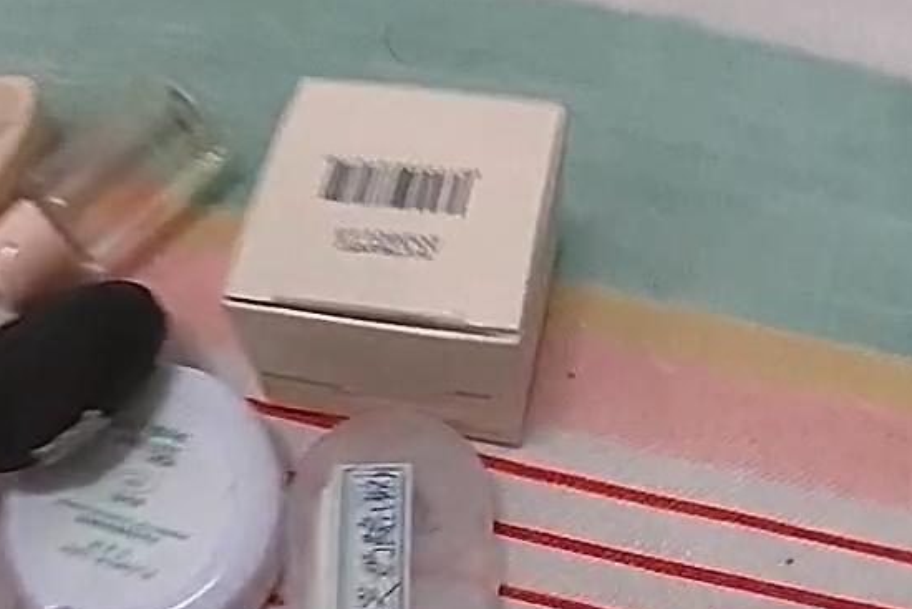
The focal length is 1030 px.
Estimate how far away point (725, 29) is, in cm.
25.3
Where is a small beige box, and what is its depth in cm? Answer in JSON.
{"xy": [395, 256], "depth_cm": 16.5}
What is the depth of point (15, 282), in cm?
18.6
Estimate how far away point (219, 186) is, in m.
0.220
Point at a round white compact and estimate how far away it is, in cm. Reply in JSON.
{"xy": [146, 548], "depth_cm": 16.9}
